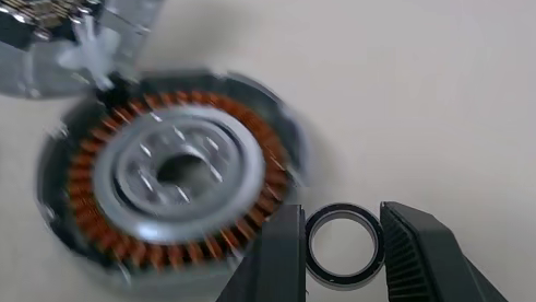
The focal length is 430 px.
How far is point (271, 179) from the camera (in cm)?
15.3
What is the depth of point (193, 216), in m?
0.142
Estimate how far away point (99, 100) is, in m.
0.163
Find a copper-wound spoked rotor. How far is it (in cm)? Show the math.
Pixel: (138, 218)
Opposite edges: (68, 180), (288, 180)
Span in pixels = 288 - 68 = 220 px
True span ≈ 7.6 cm
Distance = focal length * true span / span in pixels = 430 * 7.6 / 220 = 14.9 cm
